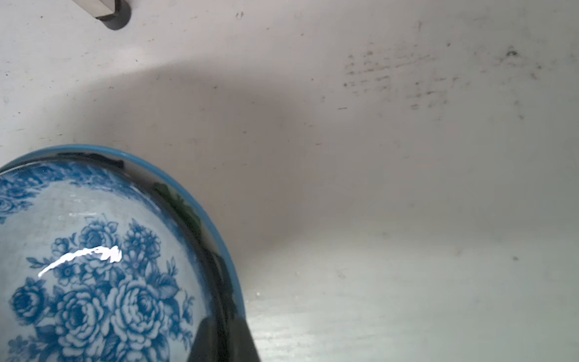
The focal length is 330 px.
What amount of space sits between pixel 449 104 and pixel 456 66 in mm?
16

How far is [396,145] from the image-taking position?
0.535 ft

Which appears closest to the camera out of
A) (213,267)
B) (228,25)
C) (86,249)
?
(213,267)

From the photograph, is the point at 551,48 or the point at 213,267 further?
the point at 551,48

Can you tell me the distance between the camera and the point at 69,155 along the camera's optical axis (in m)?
0.101

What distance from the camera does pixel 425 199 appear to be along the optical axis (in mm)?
165

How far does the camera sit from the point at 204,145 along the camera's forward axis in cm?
15.9

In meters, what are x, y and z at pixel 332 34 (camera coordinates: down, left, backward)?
(-0.065, -0.019, -0.158)

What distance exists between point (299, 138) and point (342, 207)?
0.117ft

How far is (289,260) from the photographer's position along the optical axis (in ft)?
0.540

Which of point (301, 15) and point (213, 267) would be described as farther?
point (301, 15)

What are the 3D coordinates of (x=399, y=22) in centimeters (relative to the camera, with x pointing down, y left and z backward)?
(-6.9, -4.9, -15.9)

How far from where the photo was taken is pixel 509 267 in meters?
0.169

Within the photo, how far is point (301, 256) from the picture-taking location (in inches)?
6.48

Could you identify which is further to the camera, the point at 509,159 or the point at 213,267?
the point at 509,159

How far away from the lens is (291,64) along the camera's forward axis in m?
0.158

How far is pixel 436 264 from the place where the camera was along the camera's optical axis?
16.7cm

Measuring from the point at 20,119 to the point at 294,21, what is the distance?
0.154 m

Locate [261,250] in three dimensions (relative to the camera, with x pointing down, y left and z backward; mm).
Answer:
(31, 15, -164)

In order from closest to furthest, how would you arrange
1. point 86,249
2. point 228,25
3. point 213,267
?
point 213,267 → point 86,249 → point 228,25

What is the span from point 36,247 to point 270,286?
0.103 m

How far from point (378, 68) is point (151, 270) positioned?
129mm

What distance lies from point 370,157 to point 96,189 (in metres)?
0.119
